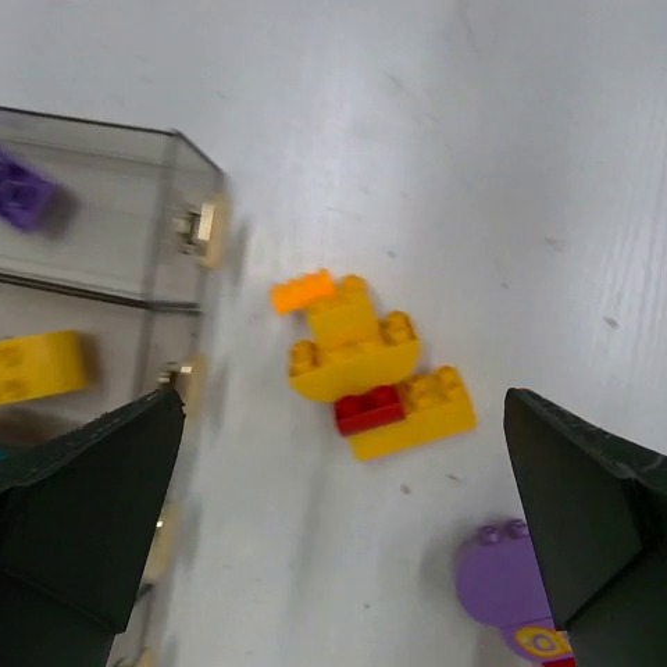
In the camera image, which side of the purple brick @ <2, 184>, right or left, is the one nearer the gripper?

right

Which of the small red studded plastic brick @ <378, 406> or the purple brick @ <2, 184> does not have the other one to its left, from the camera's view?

the purple brick

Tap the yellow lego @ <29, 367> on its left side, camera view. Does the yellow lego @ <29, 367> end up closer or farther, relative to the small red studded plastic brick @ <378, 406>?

closer

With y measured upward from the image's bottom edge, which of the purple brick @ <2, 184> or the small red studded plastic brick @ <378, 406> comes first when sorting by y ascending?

the small red studded plastic brick

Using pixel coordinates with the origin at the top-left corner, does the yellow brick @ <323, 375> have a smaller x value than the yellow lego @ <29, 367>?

no

